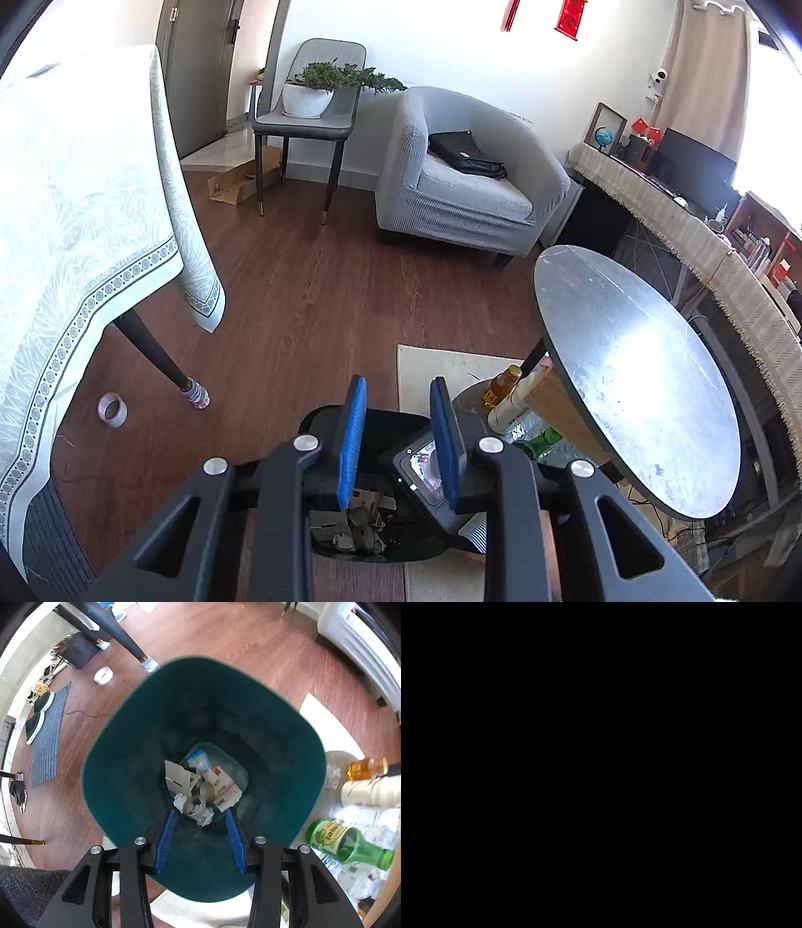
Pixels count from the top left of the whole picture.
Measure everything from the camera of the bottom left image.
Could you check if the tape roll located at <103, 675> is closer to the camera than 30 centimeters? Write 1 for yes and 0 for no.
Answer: 0
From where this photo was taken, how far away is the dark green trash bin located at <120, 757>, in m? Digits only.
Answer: 0.194
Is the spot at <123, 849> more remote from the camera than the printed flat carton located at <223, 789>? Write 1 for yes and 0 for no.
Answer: 0
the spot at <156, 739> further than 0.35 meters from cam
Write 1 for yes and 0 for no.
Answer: 0
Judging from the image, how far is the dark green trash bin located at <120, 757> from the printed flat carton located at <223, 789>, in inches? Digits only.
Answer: 10.4
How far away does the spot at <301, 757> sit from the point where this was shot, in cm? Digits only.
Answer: 15.3
